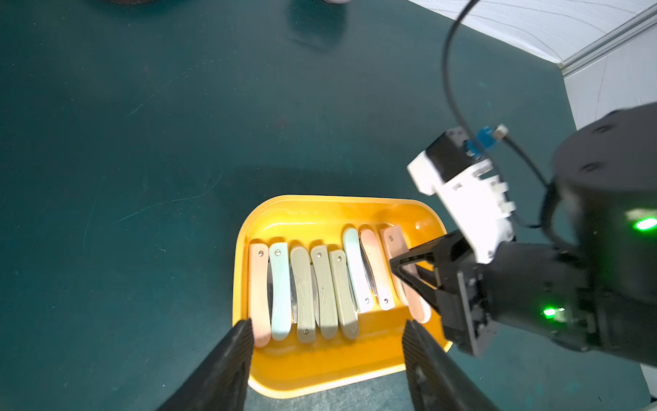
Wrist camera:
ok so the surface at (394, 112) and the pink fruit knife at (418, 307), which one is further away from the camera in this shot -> surface at (394, 112)
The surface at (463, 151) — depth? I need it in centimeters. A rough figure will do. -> 17
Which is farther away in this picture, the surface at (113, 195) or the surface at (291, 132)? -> surface at (291, 132)
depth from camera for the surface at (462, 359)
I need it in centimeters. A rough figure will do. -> 33
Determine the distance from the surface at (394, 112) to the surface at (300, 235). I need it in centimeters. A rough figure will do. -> 24
